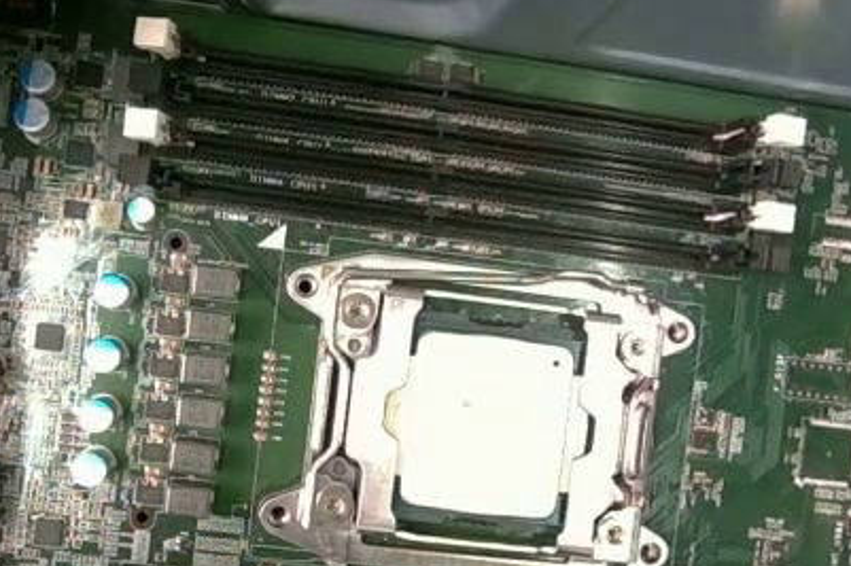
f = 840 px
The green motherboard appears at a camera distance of 21.9 centimeters.
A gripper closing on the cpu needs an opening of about 4.3 centimeters.
